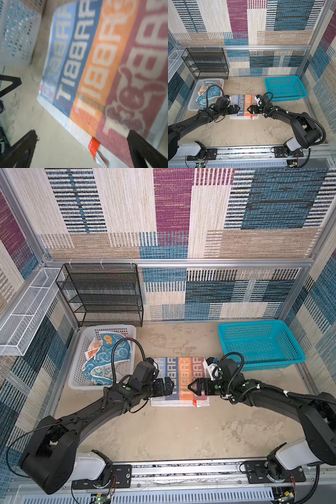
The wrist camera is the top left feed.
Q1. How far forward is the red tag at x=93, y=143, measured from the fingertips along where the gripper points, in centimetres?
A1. 4 centimetres

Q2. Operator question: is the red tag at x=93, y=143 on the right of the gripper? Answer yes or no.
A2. Yes

